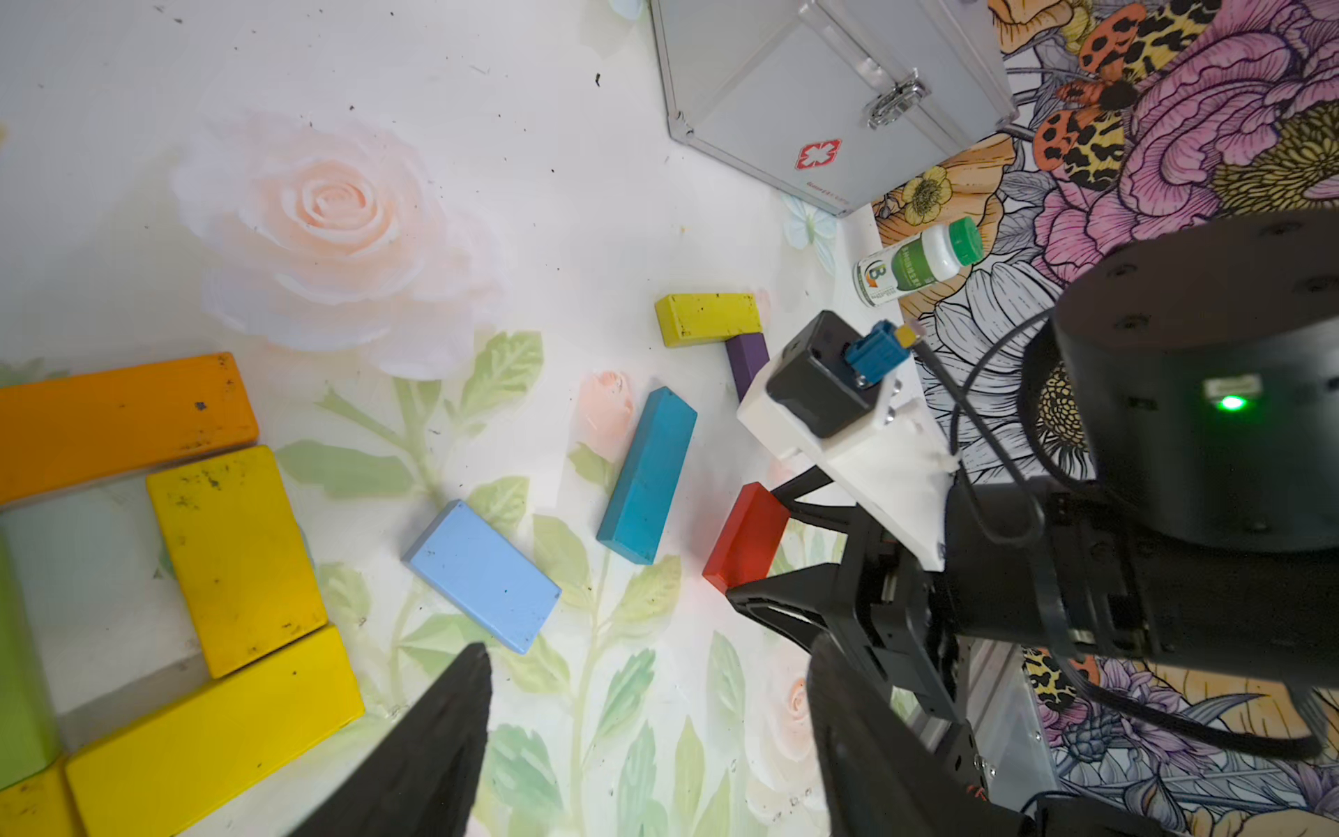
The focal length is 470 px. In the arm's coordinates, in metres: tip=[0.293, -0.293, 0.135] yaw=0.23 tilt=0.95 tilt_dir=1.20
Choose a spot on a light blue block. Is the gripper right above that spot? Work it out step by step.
Light blue block: pixel (482, 576)
Where the gripper would land: (470, 611)
Error right in the picture ≈ 0.003 m
Error up in the picture ≈ 0.012 m
Picture right, in the arm's axes = (cos(yaw), sin(yaw)) = (cos(0.23), sin(0.23)) = (0.974, 0.228)
Picture up, in the arm's axes = (-sin(yaw), cos(yaw)) = (-0.228, 0.974)
Move = error right × picture right + error up × picture up = 0.003 × (0.974, 0.228) + 0.012 × (-0.228, 0.974) = (0.000, 0.012) m
New position = tip + move = (0.293, -0.293) + (0.000, 0.012) = (0.293, -0.281) m
Distance to move = √(0.000² + 0.012²) = 0.012 m
Lined up (within 0.02 m)? 0.012 < 0.02, so yes
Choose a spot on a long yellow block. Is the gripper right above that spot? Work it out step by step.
Long yellow block: pixel (217, 731)
Where the gripper would land: (470, 611)
Error right in the picture ≈ -0.069 m
Error up in the picture ≈ -0.025 m
Picture right, in the arm's axes = (cos(yaw), sin(yaw)) = (cos(0.23), sin(0.23)) = (0.974, 0.228)
Picture up, in the arm's axes = (-sin(yaw), cos(yaw)) = (-0.228, 0.974)
Move = error right × picture right + error up × picture up = -0.069 × (0.974, 0.228) + (-0.025) × (-0.228, 0.974) = (-0.062, -0.040) m
New position = tip + move = (0.293, -0.293) + (-0.062, -0.040) = (0.231, -0.333) m
Distance to move = √((-0.062)² + (-0.040)²) = 0.074 m
Lined up (within 0.02 m)? 0.074 ≥ 0.02, so no
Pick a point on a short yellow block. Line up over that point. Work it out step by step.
Short yellow block: pixel (236, 559)
Where the gripper would land: (470, 611)
Error right in the picture ≈ -0.074 m
Error up in the picture ≈ 0.019 m
Picture right, in the arm's axes = (cos(yaw), sin(yaw)) = (cos(0.23), sin(0.23)) = (0.974, 0.228)
Picture up, in the arm's axes = (-sin(yaw), cos(yaw)) = (-0.228, 0.974)
Move = error right × picture right + error up × picture up = -0.074 × (0.974, 0.228) + 0.019 × (-0.228, 0.974) = (-0.076, 0.002) m
New position = tip + move = (0.293, -0.293) + (-0.076, 0.002) = (0.217, -0.291) m
Distance to move = √((-0.076)² + 0.002²) = 0.076 m
Lined up to begin with (within 0.02 m)? 0.076 ≥ 0.02, so no
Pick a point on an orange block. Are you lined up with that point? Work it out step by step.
Orange block: pixel (123, 424)
Where the gripper would land: (470, 611)
Error right in the picture ≈ -0.105 m
Error up in the picture ≈ 0.055 m
Picture right, in the arm's axes = (cos(yaw), sin(yaw)) = (cos(0.23), sin(0.23)) = (0.974, 0.228)
Picture up, in the arm's axes = (-sin(yaw), cos(yaw)) = (-0.228, 0.974)
Move = error right × picture right + error up × picture up = -0.105 × (0.974, 0.228) + 0.055 × (-0.228, 0.974) = (-0.115, 0.030) m
New position = tip + move = (0.293, -0.293) + (-0.115, 0.030) = (0.178, -0.263) m
Distance to move = √((-0.115)² + 0.030²) = 0.119 m
Lined up (within 0.02 m)? 0.119 ≥ 0.02, so no
